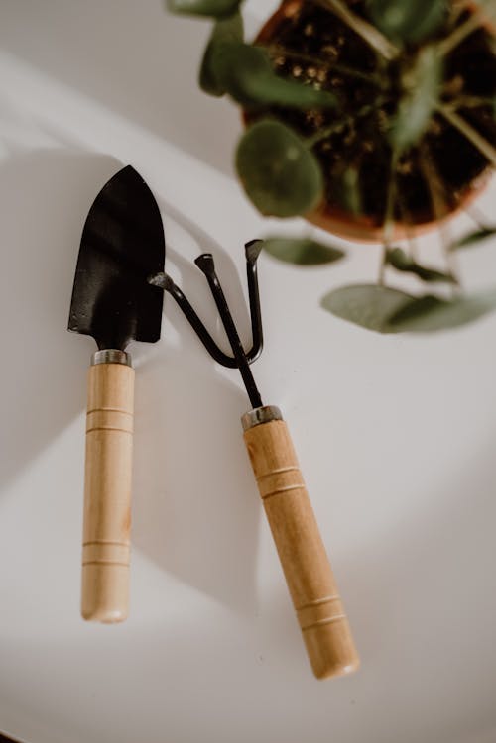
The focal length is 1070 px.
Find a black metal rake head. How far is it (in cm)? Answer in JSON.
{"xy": [225, 315], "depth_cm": 50.3}
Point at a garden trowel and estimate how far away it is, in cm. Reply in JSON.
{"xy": [112, 375], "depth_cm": 47.7}
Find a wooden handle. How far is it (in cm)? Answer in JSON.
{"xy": [107, 492], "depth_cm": 46.8}
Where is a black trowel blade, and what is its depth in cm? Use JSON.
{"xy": [120, 265], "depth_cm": 50.0}
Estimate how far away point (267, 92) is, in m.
0.390
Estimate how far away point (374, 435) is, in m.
0.513
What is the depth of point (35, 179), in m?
0.514
